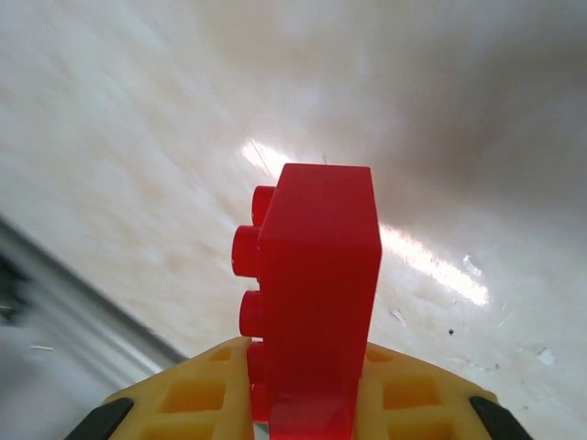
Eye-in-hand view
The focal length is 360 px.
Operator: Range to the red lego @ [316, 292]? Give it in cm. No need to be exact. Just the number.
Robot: 6
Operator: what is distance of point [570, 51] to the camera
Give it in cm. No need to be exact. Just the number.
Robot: 10
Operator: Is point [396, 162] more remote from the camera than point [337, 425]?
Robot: yes
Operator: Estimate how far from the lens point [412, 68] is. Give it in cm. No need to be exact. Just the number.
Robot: 11
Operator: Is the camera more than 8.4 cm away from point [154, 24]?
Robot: yes
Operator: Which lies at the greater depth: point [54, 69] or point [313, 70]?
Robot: point [54, 69]
